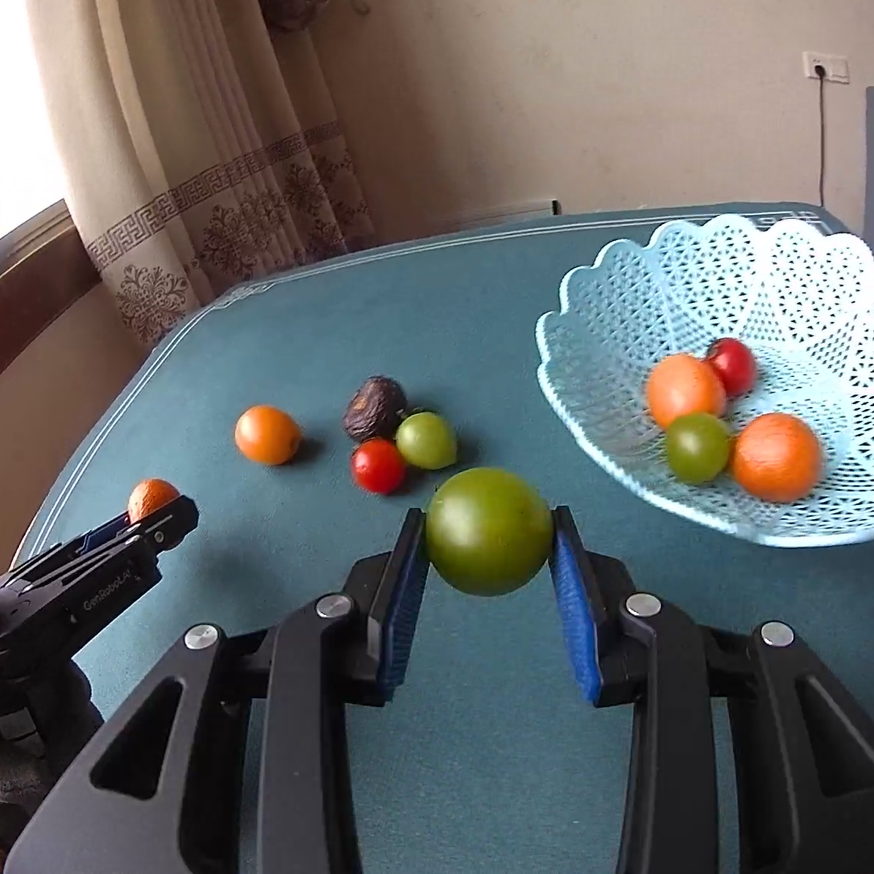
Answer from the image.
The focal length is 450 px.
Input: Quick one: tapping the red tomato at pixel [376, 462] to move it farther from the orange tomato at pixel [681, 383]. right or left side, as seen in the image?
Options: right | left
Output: right
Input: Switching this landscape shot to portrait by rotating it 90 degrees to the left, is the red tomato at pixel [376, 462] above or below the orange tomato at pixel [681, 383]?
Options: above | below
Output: below
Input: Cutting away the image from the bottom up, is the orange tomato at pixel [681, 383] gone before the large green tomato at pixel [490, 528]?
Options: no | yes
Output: no
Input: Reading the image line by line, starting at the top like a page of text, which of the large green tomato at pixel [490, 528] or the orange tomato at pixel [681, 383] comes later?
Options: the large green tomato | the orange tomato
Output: the large green tomato
